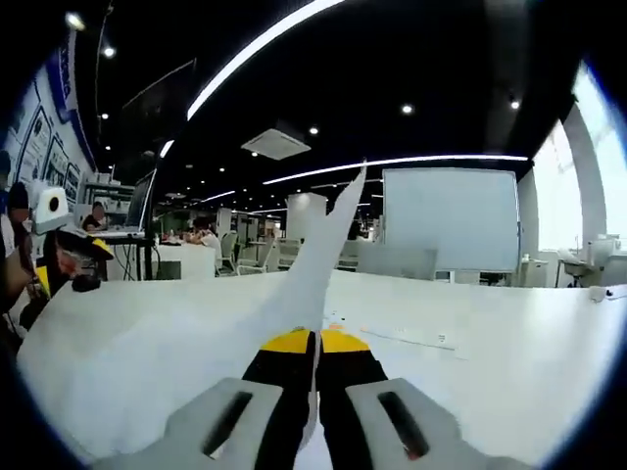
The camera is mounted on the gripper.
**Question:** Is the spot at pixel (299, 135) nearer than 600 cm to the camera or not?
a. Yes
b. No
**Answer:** a

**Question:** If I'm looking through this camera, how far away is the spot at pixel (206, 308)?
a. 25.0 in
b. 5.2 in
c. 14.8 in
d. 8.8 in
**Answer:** c

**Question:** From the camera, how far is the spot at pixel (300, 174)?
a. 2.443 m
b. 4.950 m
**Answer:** b

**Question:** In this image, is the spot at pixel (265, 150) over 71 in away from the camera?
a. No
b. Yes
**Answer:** b

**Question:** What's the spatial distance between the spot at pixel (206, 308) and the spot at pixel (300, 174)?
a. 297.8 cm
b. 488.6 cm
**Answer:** b

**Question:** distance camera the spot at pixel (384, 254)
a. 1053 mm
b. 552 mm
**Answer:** a

